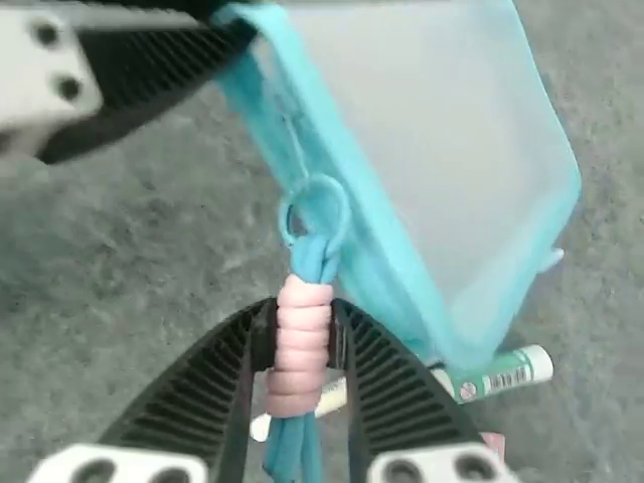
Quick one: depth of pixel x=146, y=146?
I'd estimate 0.232 metres.
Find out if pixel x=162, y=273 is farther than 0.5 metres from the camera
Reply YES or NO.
NO
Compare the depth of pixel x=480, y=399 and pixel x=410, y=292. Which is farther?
Pixel x=480, y=399, by depth.
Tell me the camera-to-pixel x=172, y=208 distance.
0.230 metres from the camera.
